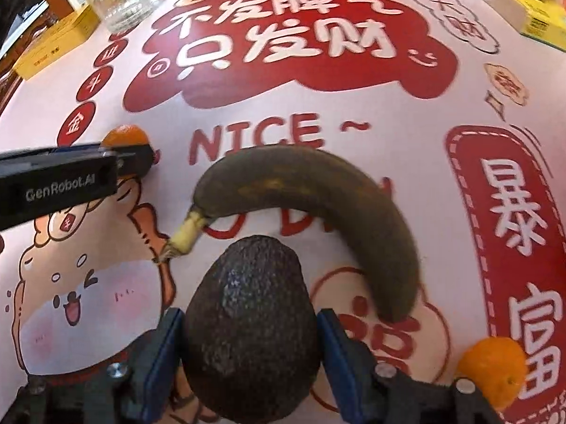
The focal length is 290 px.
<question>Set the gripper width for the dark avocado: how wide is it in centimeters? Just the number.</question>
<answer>4.9</answer>
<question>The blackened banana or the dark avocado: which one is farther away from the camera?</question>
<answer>blackened banana</answer>
